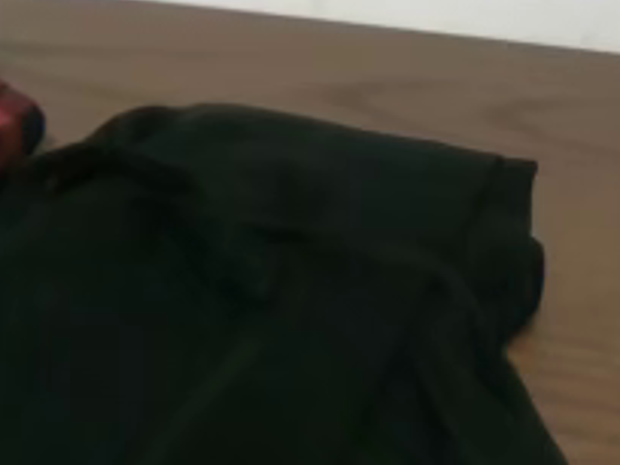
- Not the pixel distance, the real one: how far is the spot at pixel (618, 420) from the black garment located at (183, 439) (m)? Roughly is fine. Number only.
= 0.16
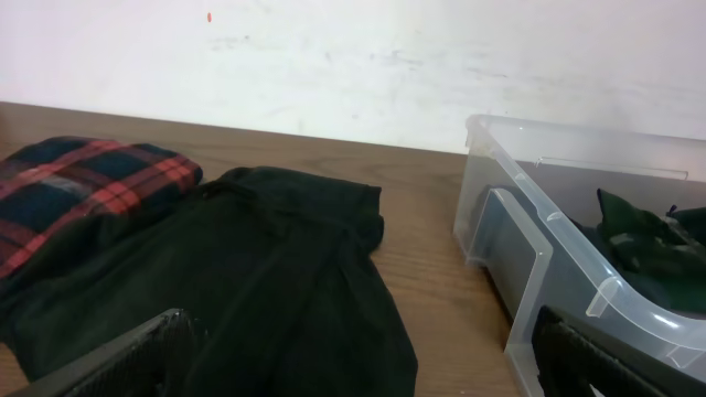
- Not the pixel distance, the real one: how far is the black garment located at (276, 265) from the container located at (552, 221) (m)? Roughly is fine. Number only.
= 0.19
